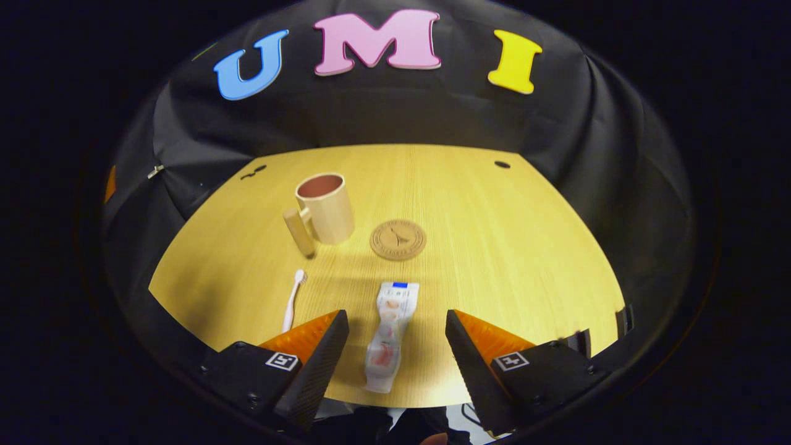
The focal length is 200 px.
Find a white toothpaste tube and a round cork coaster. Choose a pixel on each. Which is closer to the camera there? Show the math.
White toothpaste tube: pixel (397, 298), depth ≈ 22.7 cm
Round cork coaster: pixel (399, 235), depth ≈ 32.8 cm
Comparison: 22.7 < 32.8
Closer: white toothpaste tube
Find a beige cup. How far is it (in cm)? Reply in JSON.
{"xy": [328, 214], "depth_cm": 28.6}
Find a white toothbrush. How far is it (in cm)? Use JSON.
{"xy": [300, 277], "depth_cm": 26.3}
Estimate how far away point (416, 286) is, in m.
0.24
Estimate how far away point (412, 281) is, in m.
0.26
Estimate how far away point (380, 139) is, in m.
0.62
